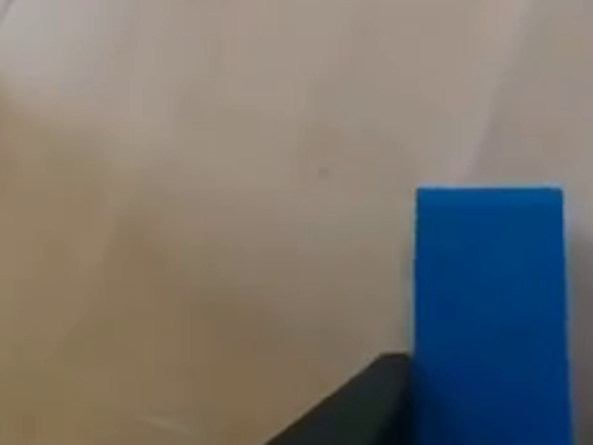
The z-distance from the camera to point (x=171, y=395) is 11 cm.
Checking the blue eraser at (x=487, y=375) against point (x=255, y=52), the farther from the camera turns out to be point (x=255, y=52).
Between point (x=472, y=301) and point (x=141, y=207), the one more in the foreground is point (x=472, y=301).
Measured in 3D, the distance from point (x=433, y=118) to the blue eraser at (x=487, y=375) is 4 cm.
